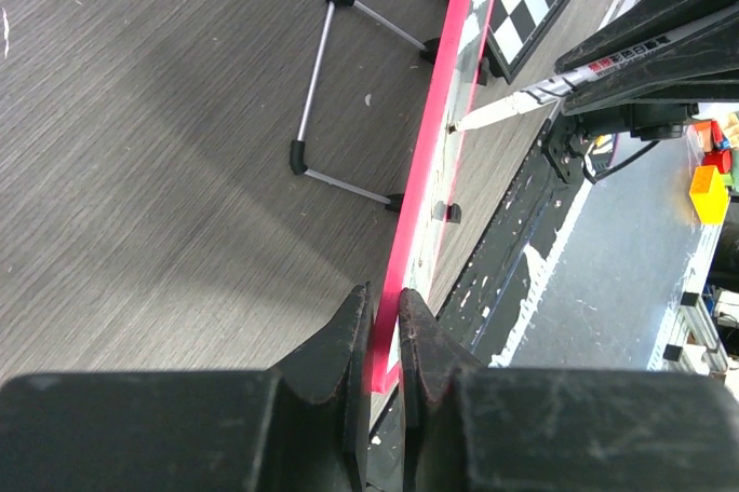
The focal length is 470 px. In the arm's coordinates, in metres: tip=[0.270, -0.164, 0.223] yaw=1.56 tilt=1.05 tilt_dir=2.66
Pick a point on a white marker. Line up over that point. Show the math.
White marker: pixel (548, 91)
Going straight down, the gripper lands at: (195, 268)
Offset right in the image ≈ 0.085 m
Offset up in the image ≈ 0.082 m
Image right, in the arm's axes = (cos(yaw), sin(yaw)) = (cos(1.56), sin(1.56)) = (0.011, 1.000)
Image up, in the arm's axes = (-sin(yaw), cos(yaw)) = (-1.000, 0.011)
Move = offset right * image right + offset up * image up = 0.085 * (0.011, 1.000) + 0.082 * (-1.000, 0.011) = (-0.081, 0.086) m
Target = tip + move = (0.270, -0.164) + (-0.081, 0.086) = (0.189, -0.078) m
Distance to move = sqrt((-0.081)^2 + 0.086^2) = 0.118 m
Already lined up (within 0.02 m)? 0.118 >= 0.02, so no
